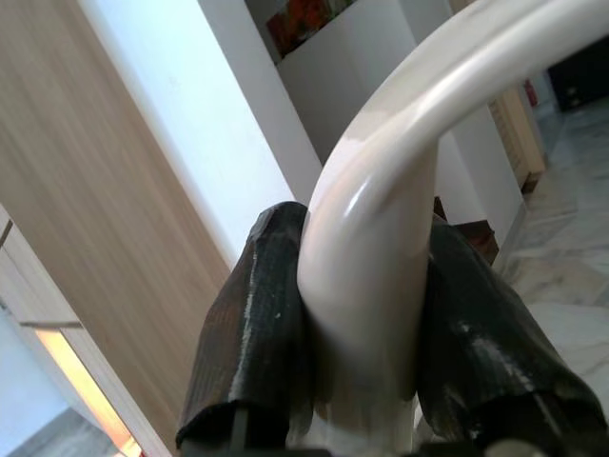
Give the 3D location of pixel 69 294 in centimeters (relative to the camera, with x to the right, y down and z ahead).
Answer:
(-57.5, 18.1, 94.9)

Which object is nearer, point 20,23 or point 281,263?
point 281,263

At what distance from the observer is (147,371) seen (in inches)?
40.74

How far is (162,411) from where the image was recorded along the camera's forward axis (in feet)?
3.419

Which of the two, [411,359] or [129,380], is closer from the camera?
[411,359]

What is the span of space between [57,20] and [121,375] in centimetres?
91.8

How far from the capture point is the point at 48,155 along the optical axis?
3.133 ft

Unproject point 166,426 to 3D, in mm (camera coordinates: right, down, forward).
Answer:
(-370, 556, 1043)

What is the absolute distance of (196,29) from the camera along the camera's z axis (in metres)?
0.858

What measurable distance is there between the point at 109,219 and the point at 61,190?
0.132m

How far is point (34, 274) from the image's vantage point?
1.026 m

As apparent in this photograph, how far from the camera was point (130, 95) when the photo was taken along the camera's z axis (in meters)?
1.086

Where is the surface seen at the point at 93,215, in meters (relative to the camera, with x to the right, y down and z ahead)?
(-0.550, -0.014, 1.012)

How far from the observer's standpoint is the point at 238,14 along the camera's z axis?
893 millimetres

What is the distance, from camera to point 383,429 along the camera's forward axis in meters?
0.070

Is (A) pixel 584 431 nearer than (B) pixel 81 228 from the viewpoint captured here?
Yes

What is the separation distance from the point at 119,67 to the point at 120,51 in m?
0.043

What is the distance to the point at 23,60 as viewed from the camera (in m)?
0.922

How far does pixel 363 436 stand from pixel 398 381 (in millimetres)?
14

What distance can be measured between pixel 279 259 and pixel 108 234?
109.5 cm
